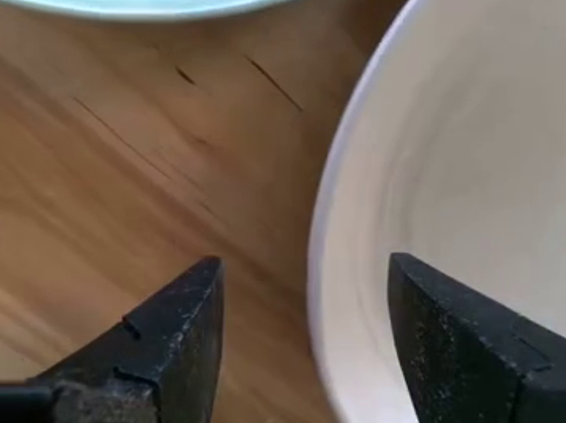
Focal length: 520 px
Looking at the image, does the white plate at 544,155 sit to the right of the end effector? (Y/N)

Y

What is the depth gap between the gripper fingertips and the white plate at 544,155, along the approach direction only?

Along the tool axis, the white plate at 544,155 sits beyond the tool tip by 45 mm.

